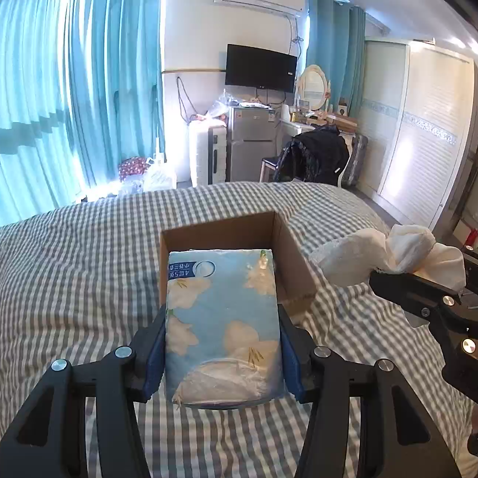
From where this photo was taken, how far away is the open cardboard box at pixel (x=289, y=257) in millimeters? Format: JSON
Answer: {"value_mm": 378}
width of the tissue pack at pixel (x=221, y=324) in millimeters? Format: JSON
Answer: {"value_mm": 50}
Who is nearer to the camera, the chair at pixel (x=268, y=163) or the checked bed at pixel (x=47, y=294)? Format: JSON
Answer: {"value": "checked bed"}
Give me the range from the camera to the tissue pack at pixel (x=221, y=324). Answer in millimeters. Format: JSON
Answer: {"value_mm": 95}
